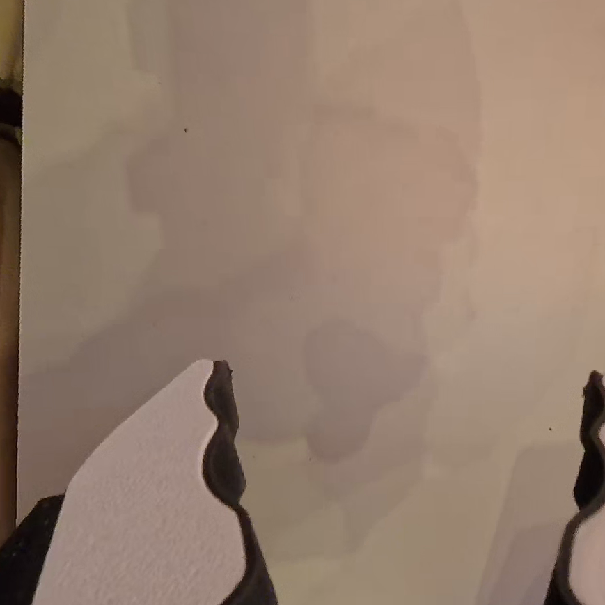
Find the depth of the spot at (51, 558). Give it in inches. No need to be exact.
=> 3 inches
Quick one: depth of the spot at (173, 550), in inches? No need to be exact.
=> 3 inches
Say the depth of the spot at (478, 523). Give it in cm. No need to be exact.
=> 22 centimeters
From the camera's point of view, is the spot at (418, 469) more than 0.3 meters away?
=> nope
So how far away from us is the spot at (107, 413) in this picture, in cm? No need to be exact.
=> 20 centimeters
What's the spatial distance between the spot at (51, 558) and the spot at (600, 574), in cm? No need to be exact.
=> 7 centimeters
